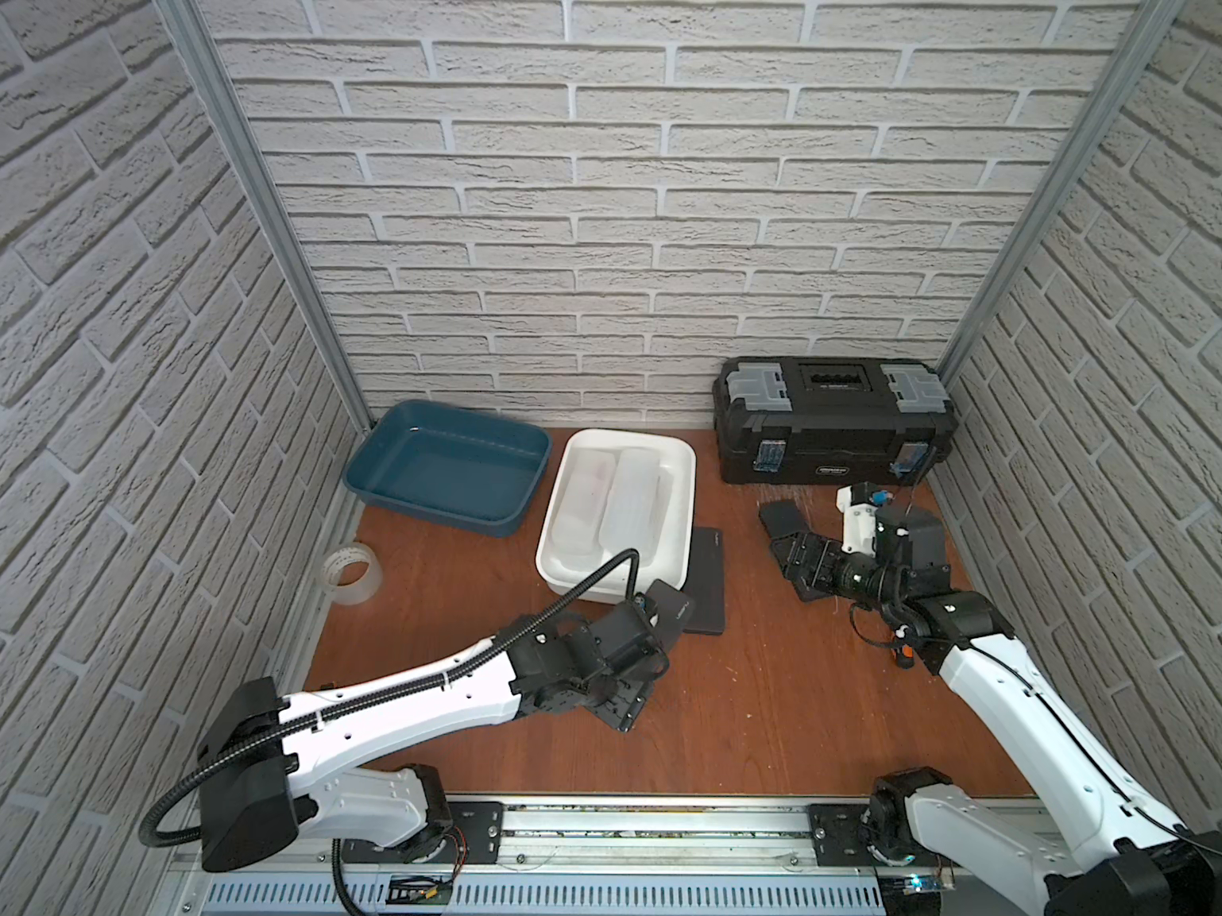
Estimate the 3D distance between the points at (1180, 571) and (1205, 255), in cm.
36.4
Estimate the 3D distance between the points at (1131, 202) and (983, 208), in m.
0.195
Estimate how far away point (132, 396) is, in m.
0.652
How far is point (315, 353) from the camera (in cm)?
107.4
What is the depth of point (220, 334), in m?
0.805
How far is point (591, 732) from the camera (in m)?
0.841
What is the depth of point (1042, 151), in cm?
84.6
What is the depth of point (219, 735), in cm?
43.8
